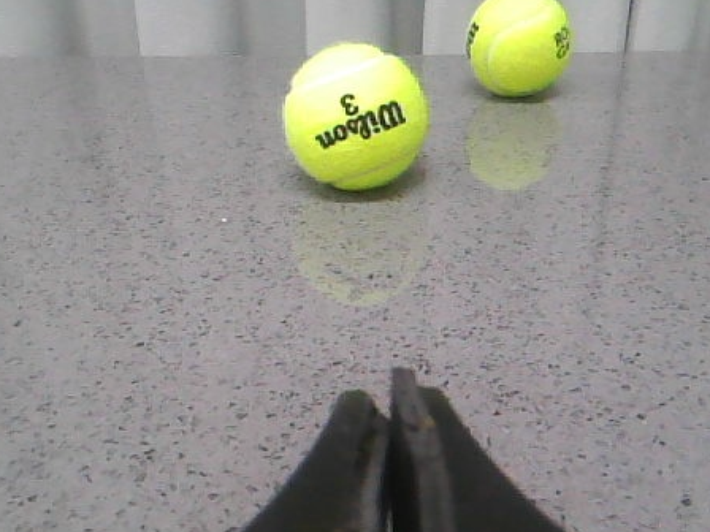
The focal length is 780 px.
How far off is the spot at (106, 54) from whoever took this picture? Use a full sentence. The camera is separated from the spot at (106, 54) by 64.6 cm.
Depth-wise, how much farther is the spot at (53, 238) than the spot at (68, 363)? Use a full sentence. The distance from the camera to the spot at (53, 238) exceeds that to the spot at (68, 363) by 8.6 cm.
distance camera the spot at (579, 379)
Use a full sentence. The photo places the spot at (579, 379) at a depth of 23.6 cm.
